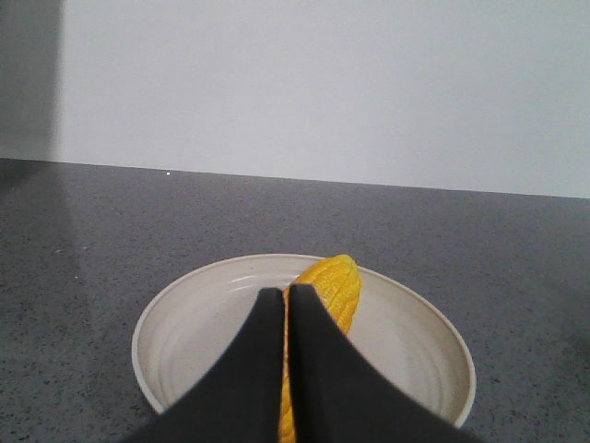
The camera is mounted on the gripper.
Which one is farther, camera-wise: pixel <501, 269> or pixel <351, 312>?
I'd go with pixel <501, 269>.

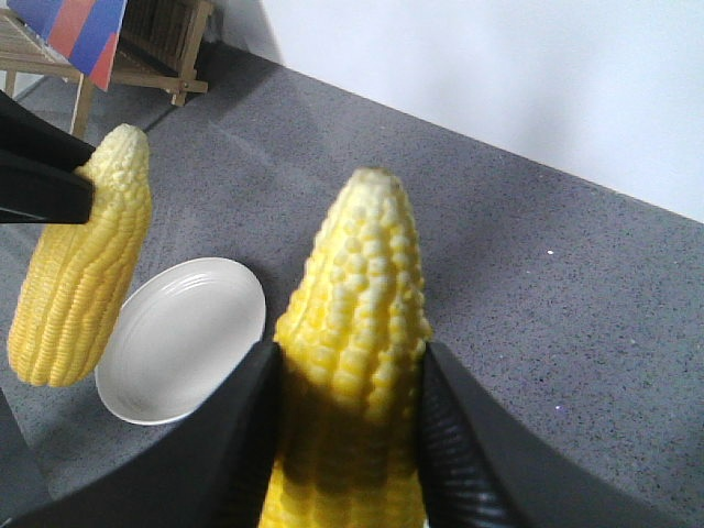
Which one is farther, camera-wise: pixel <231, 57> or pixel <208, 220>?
I'd go with pixel <231, 57>.

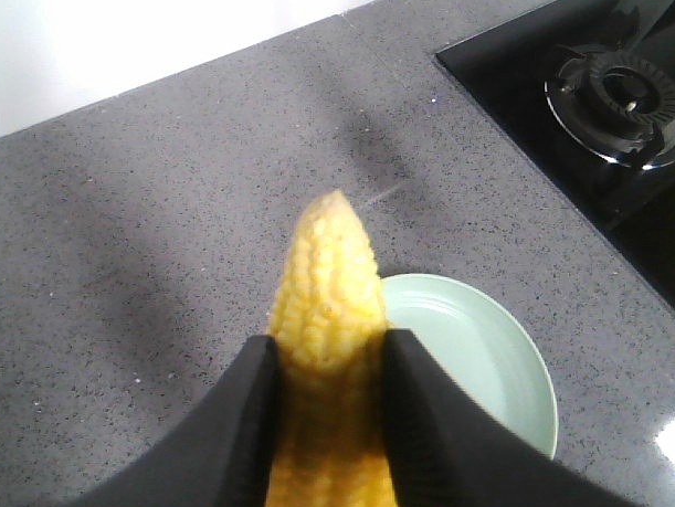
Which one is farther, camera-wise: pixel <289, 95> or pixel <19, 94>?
I'd go with pixel <289, 95>.

